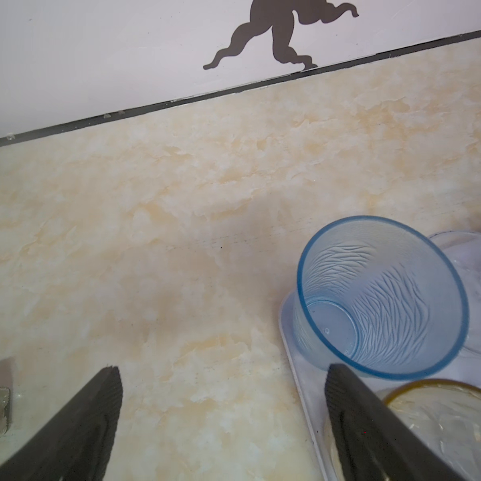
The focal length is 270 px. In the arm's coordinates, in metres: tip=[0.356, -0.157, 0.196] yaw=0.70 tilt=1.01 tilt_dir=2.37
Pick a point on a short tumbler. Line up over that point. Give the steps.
Short tumbler: at (380, 304)
Spot straight below the gripper: (248, 393)
Offset right in the picture ≈ 0.110 m
Offset up in the picture ≈ 0.055 m
Picture right, in the arm's axes = (cos(yaw), sin(yaw)) = (cos(0.70), sin(0.70)) = (0.765, 0.644)
Picture up, in the arm's axes = (-sin(yaw), cos(yaw)) = (-0.644, 0.765)
Move = offset right × picture right + offset up × picture up = 0.110 × (0.765, 0.644) + 0.055 × (-0.644, 0.765) = (0.049, 0.113) m
Target = tip + move = (0.356, -0.157) + (0.049, 0.113) = (0.405, -0.044) m
Distance to move = √(0.049² + 0.113²) = 0.123 m
Lined up already (within 0.02 m)? 0.123 ≥ 0.02, so no
